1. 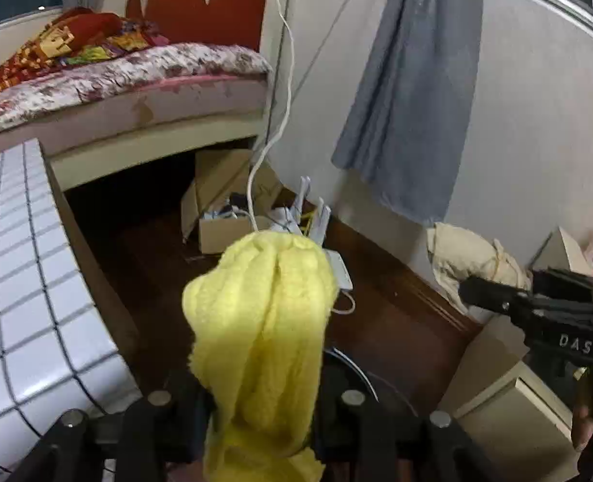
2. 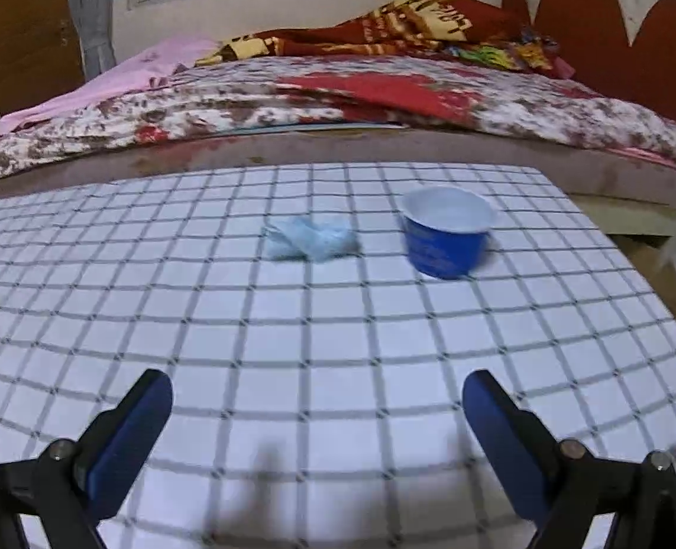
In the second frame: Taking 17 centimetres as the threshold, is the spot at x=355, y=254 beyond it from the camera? yep
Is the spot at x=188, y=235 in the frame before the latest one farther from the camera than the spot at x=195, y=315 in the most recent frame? yep
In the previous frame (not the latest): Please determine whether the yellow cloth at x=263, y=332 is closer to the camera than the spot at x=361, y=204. yep
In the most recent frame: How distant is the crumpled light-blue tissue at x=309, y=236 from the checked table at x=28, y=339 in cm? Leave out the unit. 26.9
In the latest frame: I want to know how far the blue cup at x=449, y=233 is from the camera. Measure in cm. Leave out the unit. 26.4
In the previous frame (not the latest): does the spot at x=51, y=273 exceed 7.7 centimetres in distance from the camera yep
